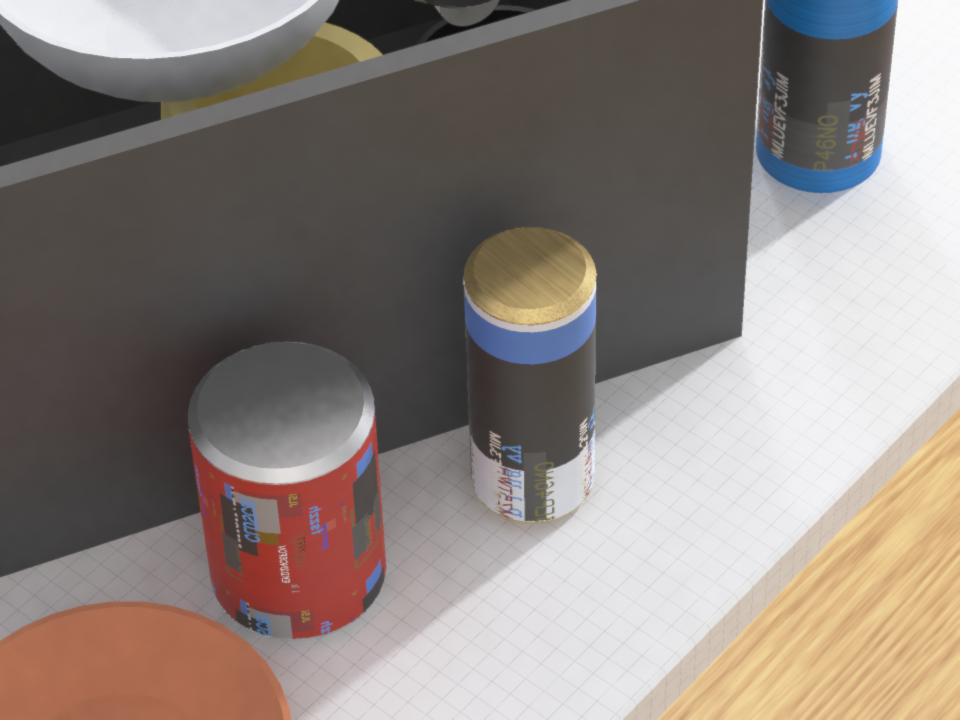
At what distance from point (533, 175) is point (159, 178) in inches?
6.49

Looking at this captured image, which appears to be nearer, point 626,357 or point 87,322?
point 87,322

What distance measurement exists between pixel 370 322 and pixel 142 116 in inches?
10.11

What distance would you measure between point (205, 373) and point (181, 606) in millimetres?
102

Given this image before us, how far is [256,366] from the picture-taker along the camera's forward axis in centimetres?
120.3

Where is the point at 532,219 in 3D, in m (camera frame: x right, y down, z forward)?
(0.022, -0.058, 1.246)

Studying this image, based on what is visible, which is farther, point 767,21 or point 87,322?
point 767,21

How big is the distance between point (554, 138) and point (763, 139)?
0.23 metres

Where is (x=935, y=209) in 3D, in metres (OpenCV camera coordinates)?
(0.213, -0.070, 1.407)

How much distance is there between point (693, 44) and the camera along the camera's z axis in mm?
1209

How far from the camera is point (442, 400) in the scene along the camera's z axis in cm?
130.6

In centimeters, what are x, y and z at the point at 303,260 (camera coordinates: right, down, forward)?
(-7.1, -4.0, 120.9)

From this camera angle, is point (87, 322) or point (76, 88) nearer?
point (87, 322)

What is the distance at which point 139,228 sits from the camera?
1.16 m

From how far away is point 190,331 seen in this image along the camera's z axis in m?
1.21

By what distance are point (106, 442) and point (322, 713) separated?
14.3 centimetres

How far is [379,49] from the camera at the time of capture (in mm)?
1484

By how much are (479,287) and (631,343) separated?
15.0 cm

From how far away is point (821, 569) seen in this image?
2.28 metres

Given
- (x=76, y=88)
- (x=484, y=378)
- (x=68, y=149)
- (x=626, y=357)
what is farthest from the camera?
(x=76, y=88)

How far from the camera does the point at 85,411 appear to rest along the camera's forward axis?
1.22 m

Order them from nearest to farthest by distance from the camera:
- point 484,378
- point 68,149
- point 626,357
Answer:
point 68,149, point 484,378, point 626,357

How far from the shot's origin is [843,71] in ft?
4.46
